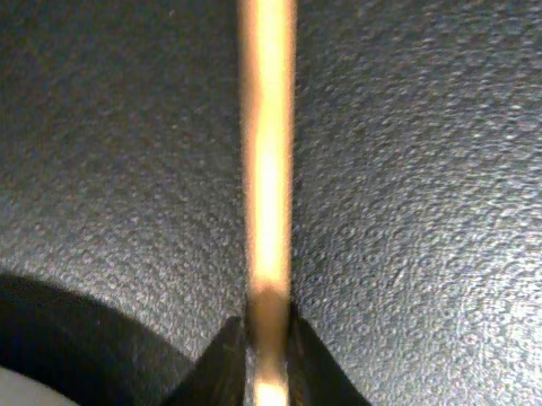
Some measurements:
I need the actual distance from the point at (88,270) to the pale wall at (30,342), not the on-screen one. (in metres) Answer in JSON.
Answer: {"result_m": null}
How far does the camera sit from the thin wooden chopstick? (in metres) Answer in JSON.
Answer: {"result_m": 0.082}
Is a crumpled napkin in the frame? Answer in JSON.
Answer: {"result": false}
